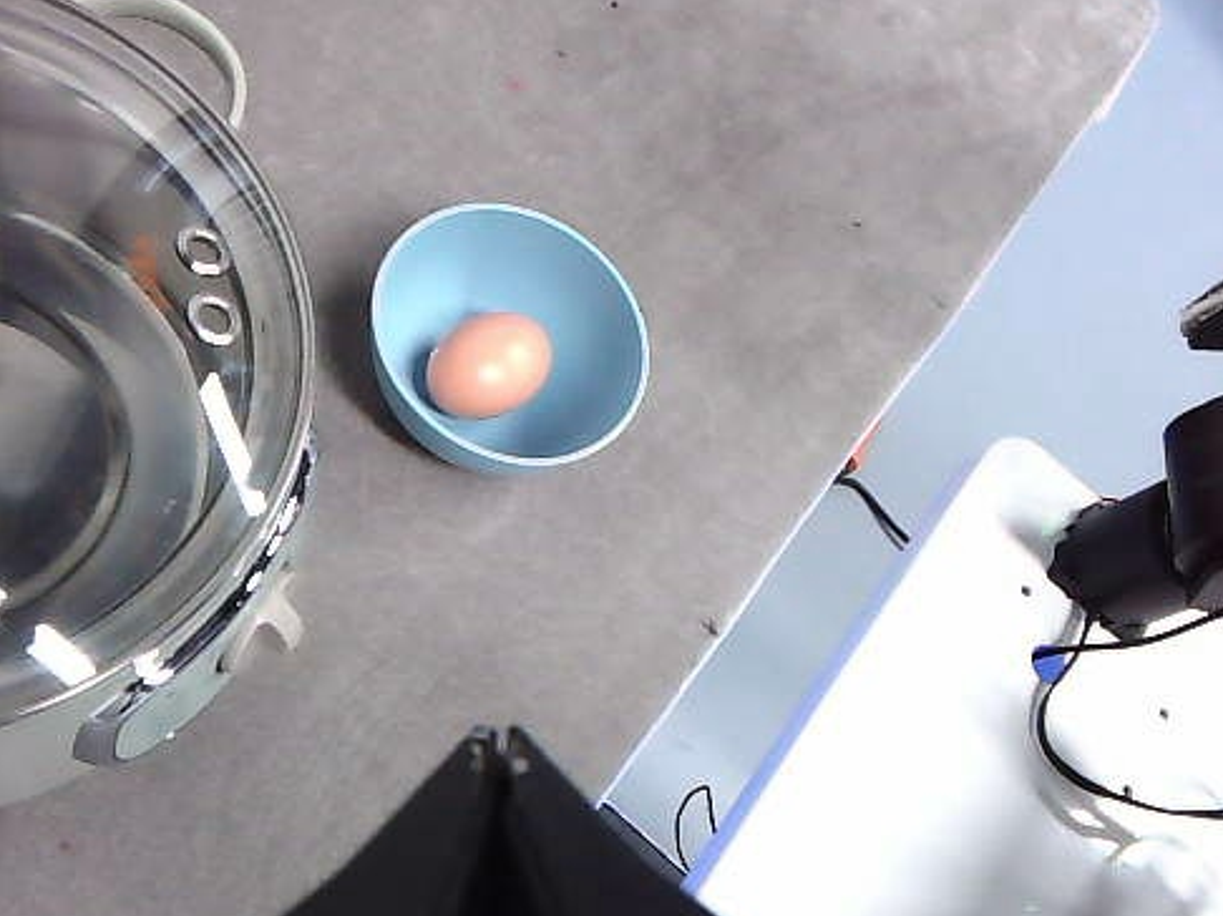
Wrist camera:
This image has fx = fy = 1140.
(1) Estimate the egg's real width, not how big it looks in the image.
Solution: 5.3 cm
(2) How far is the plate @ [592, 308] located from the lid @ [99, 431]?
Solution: 21.6 cm
